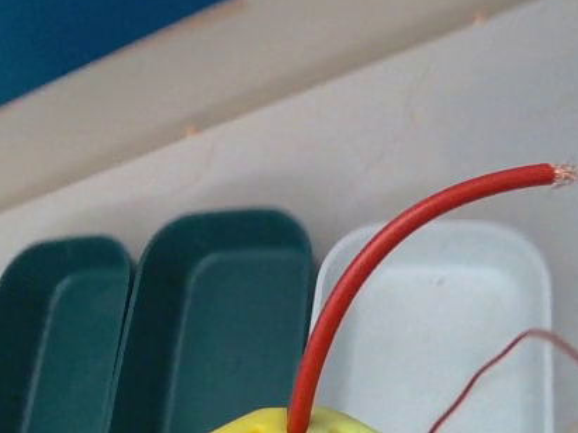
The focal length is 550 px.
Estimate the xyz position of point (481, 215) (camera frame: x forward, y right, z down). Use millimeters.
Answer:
(462, 161, 0)

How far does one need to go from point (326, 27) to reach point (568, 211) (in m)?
0.280

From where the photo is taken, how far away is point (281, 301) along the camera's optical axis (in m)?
0.493

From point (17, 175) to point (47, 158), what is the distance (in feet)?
0.160

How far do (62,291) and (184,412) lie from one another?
21.1cm

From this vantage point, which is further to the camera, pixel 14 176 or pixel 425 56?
pixel 14 176

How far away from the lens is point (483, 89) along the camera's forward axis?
1.681 feet

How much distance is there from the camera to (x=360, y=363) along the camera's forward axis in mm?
443

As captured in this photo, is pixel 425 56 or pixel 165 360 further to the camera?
pixel 425 56

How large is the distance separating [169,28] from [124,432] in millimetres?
359

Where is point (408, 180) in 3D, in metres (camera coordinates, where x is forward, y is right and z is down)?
(0.501, 0.108, -0.032)

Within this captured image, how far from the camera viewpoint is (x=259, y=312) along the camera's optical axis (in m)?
0.497

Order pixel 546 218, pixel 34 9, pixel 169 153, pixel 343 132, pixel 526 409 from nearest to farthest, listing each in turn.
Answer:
pixel 526 409, pixel 546 218, pixel 34 9, pixel 343 132, pixel 169 153

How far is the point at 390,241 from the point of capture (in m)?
0.082

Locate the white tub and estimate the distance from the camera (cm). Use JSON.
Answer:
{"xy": [461, 312], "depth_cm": 43.1}

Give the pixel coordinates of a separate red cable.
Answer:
(363, 270)

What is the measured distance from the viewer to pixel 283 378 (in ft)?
1.516

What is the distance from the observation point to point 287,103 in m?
0.594

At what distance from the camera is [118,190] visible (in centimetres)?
63.4
